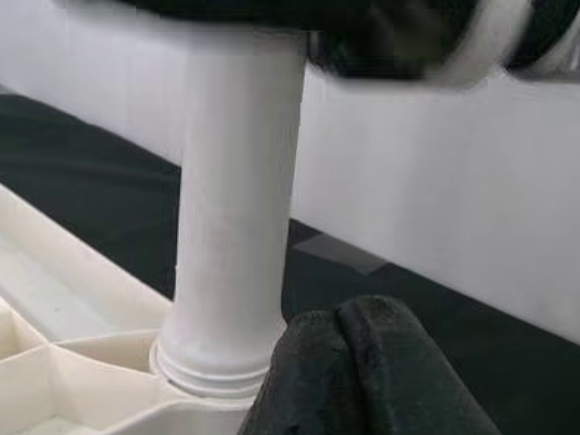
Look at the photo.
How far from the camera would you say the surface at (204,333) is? 21.1cm.
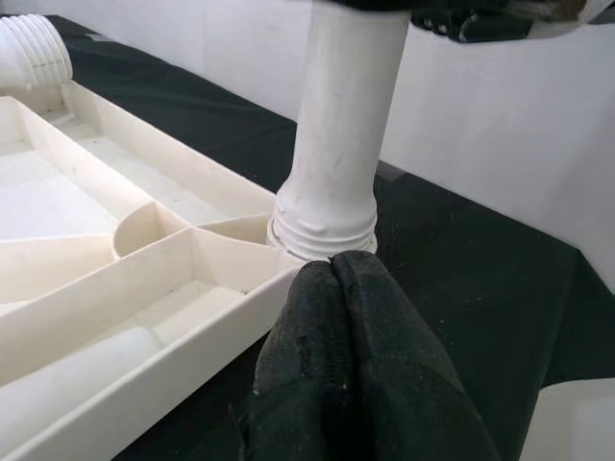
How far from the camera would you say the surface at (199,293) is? 22.4cm.
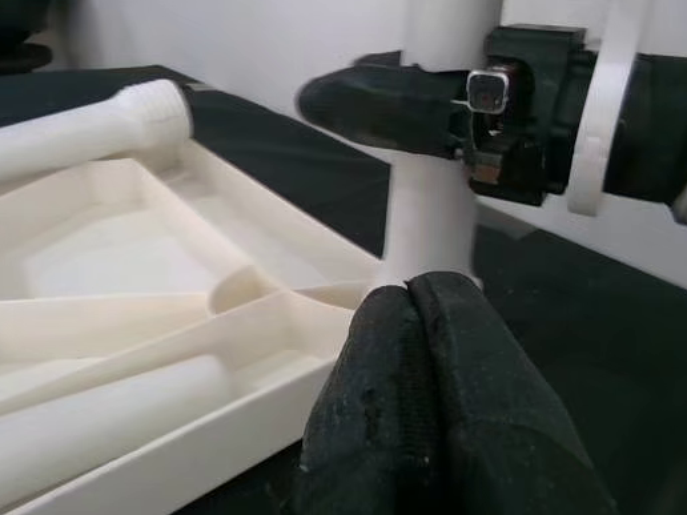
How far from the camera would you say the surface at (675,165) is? 15.7cm.
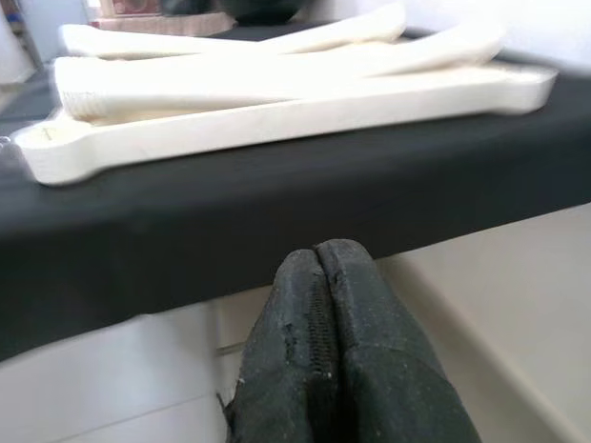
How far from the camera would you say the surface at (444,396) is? 5.7cm.
